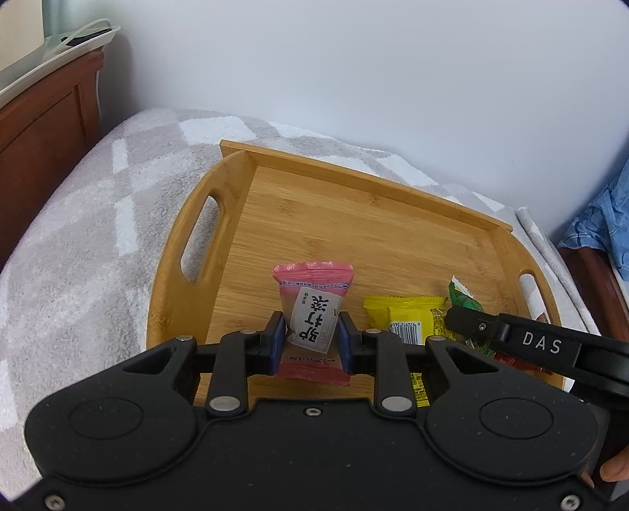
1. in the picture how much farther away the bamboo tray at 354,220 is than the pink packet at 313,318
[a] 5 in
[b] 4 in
a
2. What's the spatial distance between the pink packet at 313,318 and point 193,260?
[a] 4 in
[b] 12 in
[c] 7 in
a
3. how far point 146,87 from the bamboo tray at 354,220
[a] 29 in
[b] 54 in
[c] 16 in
c
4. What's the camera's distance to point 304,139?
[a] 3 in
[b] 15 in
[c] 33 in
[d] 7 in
b
